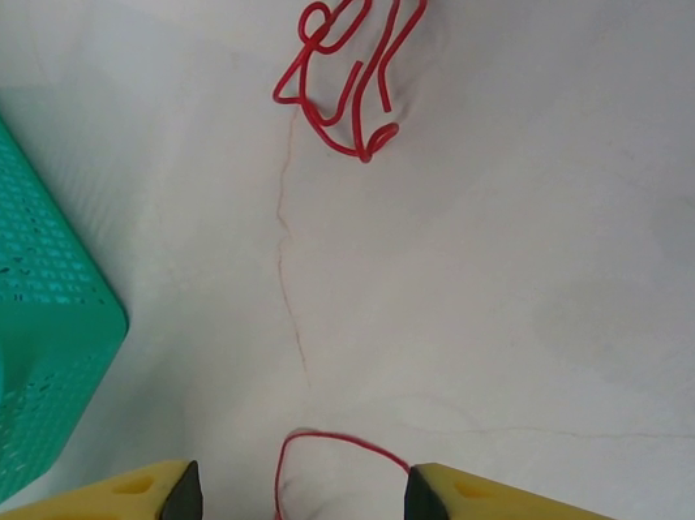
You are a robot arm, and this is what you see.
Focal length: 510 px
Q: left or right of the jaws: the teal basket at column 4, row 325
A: left
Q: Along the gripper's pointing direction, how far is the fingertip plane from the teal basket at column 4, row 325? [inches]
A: 5.6 inches
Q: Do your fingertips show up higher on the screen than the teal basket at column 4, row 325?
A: no
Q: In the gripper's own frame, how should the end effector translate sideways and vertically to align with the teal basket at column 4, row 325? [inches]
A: left: 5.6 inches, down: 1.8 inches
